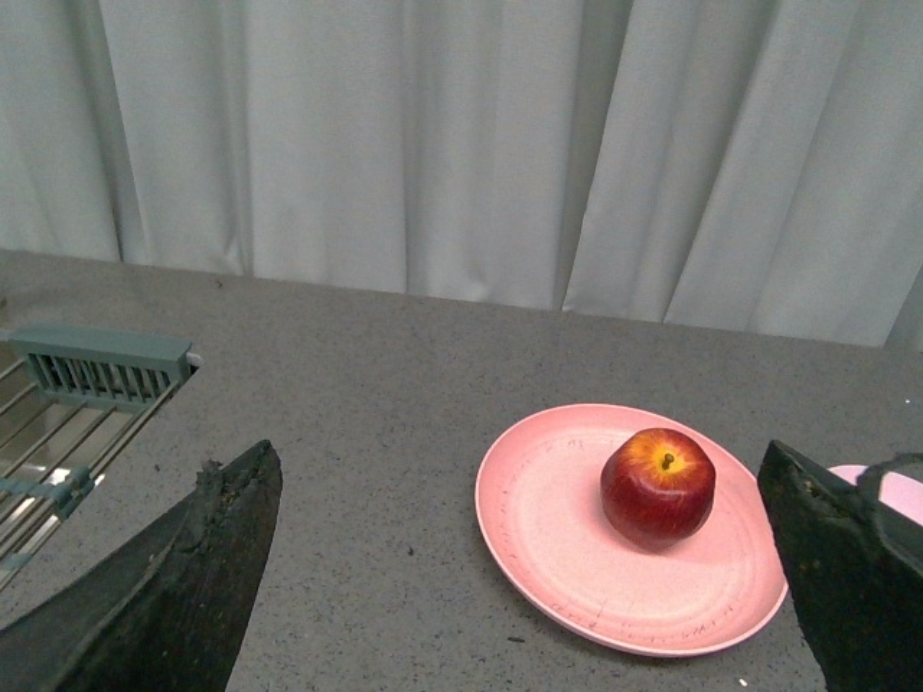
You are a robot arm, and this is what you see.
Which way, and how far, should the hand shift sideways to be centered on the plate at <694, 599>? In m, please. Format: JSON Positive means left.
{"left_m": -0.150}
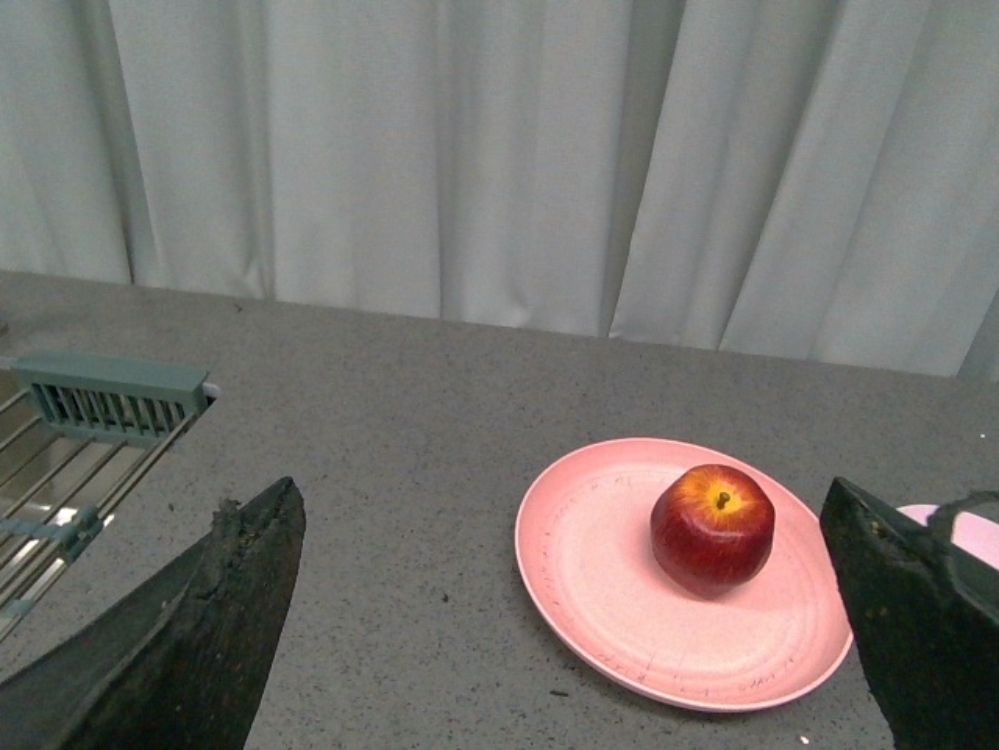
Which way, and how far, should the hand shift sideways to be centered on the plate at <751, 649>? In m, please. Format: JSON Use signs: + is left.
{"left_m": -0.150}
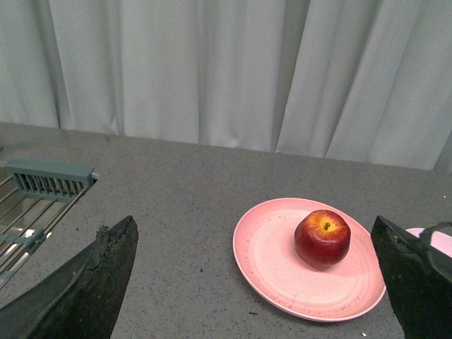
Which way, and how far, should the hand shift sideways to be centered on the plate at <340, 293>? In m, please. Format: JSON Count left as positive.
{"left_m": -0.150}
